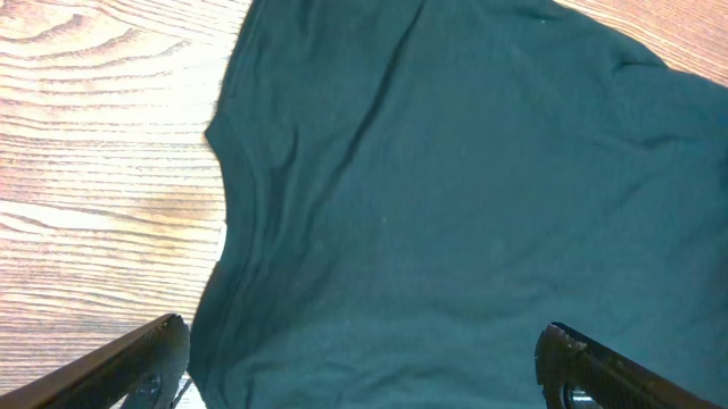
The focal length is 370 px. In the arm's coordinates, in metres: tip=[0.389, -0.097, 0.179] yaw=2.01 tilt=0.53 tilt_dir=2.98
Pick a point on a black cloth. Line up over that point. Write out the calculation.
Black cloth: pixel (455, 205)
Where the gripper would land: (284, 245)
Error right in the picture: about 0.143 m
Error up in the picture: about 0.030 m
Picture right, in the arm's axes = (cos(yaw), sin(yaw)) = (cos(2.01), sin(2.01)) = (-0.425, 0.905)
Picture up, in the arm's axes = (-sin(yaw), cos(yaw)) = (-0.905, -0.425)
Move = error right * picture right + error up * picture up = 0.143 * (-0.425, 0.905) + 0.030 * (-0.905, -0.425) = (-0.088, 0.117) m
New position = tip + move = (0.389, -0.097) + (-0.088, 0.117) = (0.301, 0.020) m
Length of the move = sqrt((-0.088)^2 + 0.117^2) = 0.146 m
Lined up before the move (within 0.02 m)? 0.146 >= 0.02, so no
